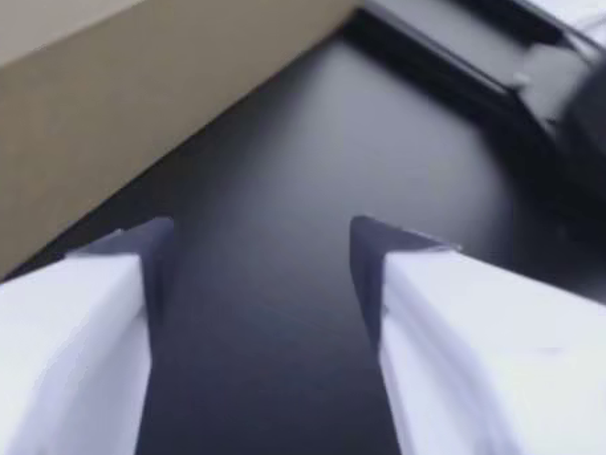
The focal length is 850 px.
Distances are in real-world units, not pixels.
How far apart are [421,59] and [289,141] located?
15.7 centimetres

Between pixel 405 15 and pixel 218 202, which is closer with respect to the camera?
pixel 218 202

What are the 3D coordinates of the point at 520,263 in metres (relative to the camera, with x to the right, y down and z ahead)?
(0.122, 0.020, 0.480)

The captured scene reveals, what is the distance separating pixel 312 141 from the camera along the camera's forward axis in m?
0.488

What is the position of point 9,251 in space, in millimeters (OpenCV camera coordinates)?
(-117, 10, 335)

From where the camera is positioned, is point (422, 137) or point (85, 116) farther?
point (422, 137)

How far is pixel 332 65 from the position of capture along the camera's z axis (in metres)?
0.552

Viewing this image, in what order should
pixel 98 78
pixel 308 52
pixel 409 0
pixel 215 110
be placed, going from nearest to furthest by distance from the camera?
pixel 98 78, pixel 215 110, pixel 308 52, pixel 409 0

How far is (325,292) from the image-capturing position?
0.408 m

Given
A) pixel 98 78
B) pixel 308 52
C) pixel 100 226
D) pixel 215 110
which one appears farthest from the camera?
pixel 308 52

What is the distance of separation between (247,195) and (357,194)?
0.223ft

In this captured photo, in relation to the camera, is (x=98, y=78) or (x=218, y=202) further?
(x=218, y=202)

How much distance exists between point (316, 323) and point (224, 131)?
12.9 centimetres

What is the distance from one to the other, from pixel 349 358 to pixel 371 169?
142 millimetres

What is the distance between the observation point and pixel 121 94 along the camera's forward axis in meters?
0.332

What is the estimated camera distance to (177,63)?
1.195 ft

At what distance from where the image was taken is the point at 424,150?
0.524 meters

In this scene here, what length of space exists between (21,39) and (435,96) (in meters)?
0.367

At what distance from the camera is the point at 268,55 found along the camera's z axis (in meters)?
0.478

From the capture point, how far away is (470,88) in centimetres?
58.6

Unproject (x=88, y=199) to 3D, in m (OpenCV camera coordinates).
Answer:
(-0.096, -0.012, 0.376)

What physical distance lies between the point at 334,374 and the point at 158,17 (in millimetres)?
170

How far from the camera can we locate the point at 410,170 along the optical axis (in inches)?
19.84
